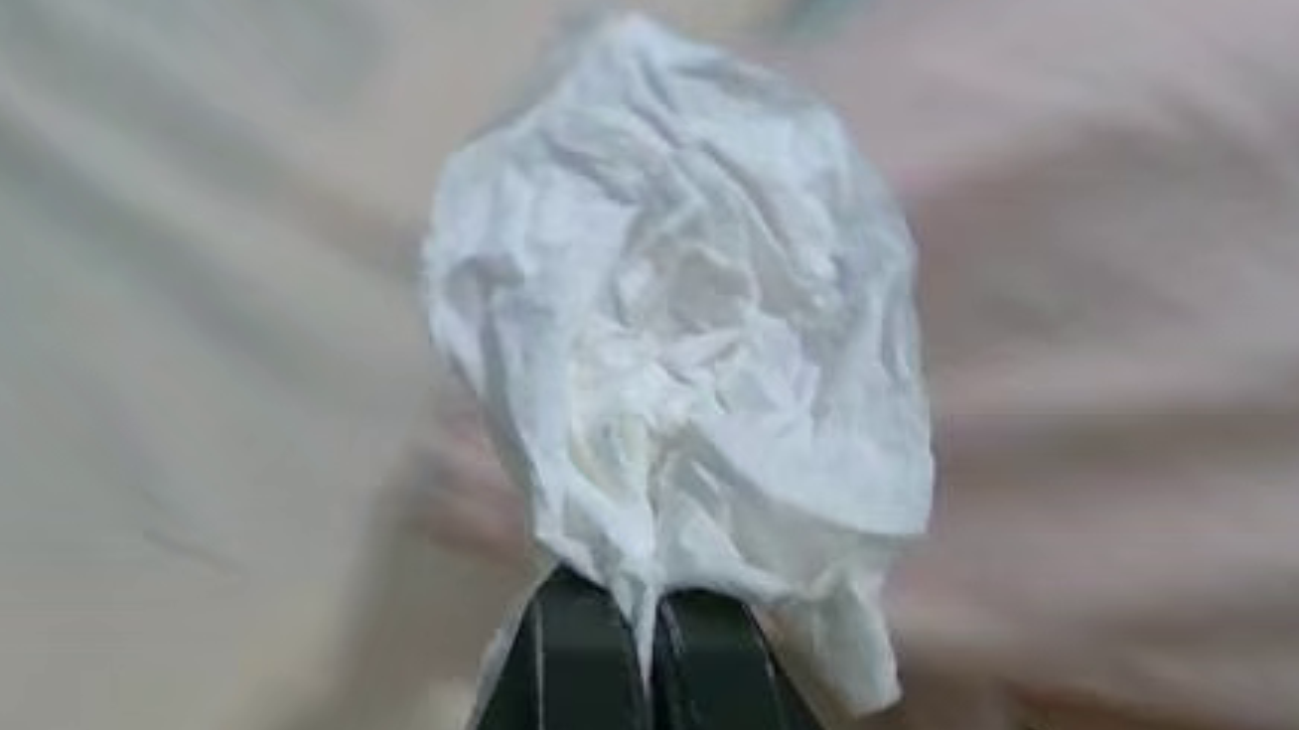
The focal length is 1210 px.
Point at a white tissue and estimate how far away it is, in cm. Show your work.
Location: (674, 260)
Endpoints: (428, 308), (921, 391)
Span in pixels = sqrt((921 - 428)**2 + (391 - 308)**2) = 500 px
Actual span ~ 4.8 cm
Distance = focal length * actual span / span in pixels = 1210 * 4.8 / 500 = 11.6 cm
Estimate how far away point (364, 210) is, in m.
0.367
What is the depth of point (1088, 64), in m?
0.170
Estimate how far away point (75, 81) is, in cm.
43.8
